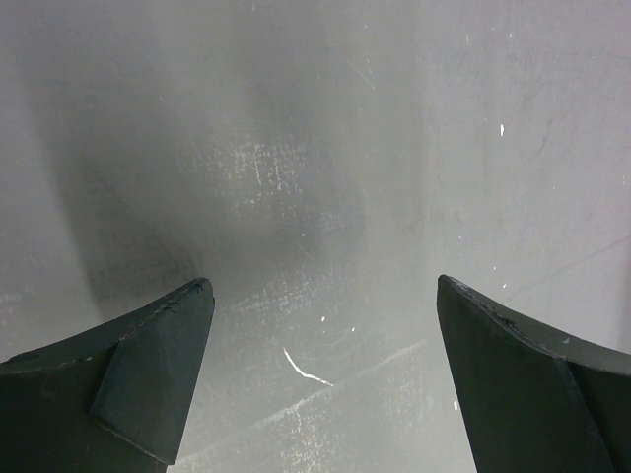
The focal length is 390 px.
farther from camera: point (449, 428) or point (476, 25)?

Point (449, 428).

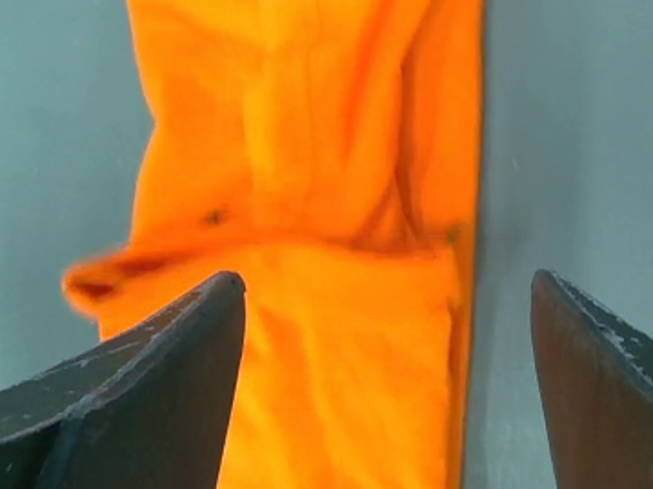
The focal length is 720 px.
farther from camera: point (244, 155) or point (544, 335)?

Point (244, 155).

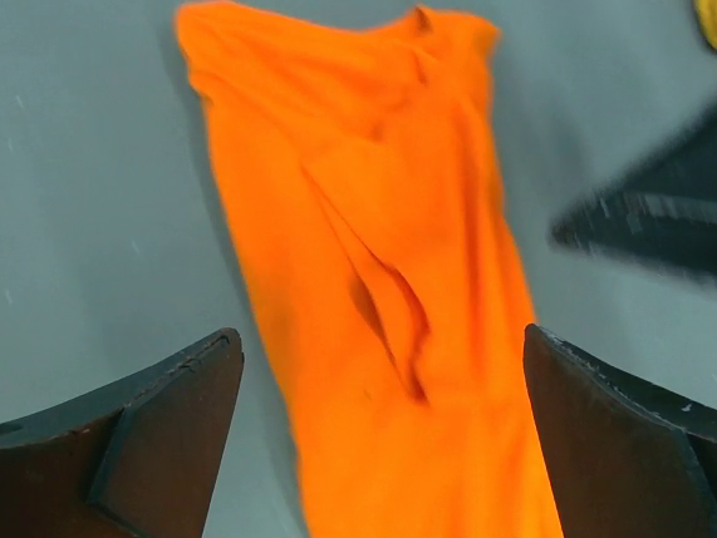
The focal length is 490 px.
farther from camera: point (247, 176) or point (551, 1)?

Point (551, 1).

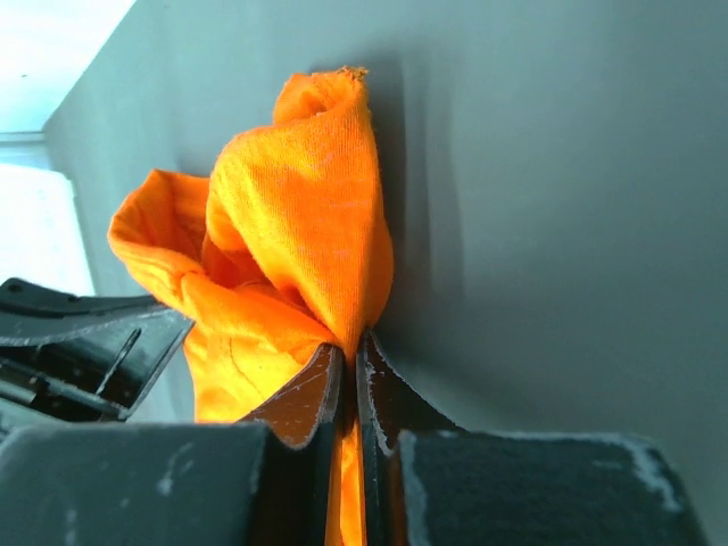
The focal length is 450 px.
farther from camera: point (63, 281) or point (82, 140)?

Point (63, 281).

